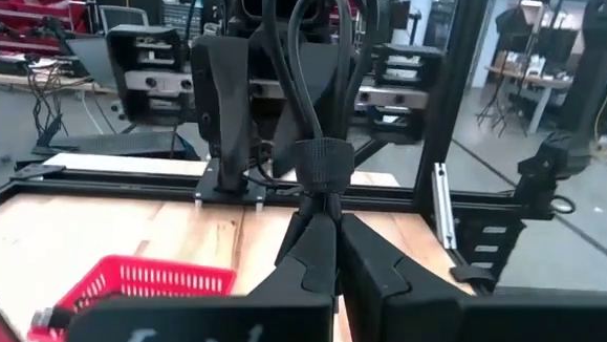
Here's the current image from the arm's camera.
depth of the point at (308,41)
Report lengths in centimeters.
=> 16.1 cm
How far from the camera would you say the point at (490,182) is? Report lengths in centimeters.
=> 296.7 cm
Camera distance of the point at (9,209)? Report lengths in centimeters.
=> 53.2 cm
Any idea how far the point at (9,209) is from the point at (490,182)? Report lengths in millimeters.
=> 3222 mm
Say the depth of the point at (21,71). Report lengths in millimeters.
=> 1729 mm
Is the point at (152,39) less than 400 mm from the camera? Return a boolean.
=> True
